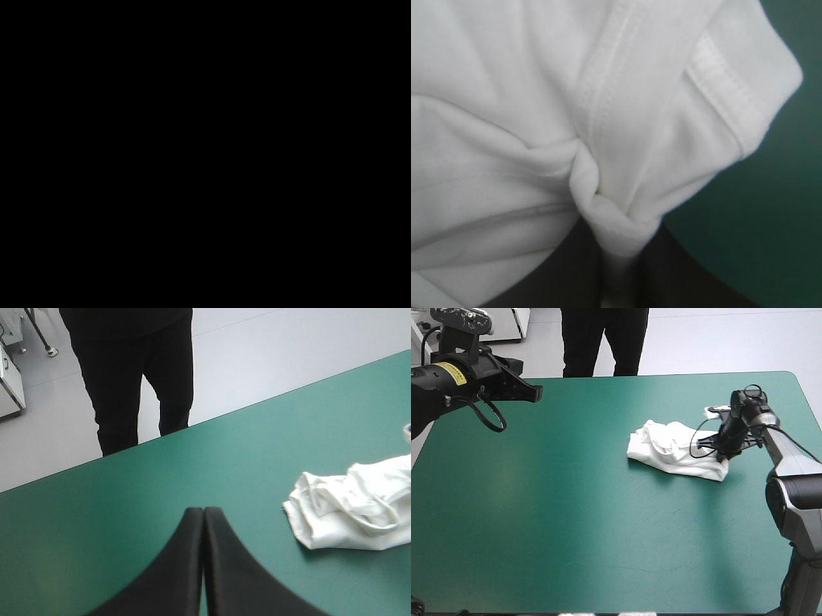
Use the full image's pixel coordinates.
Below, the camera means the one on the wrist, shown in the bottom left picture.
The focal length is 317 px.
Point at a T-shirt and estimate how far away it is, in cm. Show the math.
Position in the image: (353, 510)
Edge pixels: (345, 475), (359, 549)
Size in pixels = sqrt((359 - 345)^2 + (549 - 475)^2) = 75 px
Real size ≈ 12.4 cm
Distance = focal length * real size / size in pixels = 317 * 12.4 / 75 = 52.4 cm
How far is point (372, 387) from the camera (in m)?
0.750
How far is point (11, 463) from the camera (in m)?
2.011
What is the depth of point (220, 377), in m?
2.130
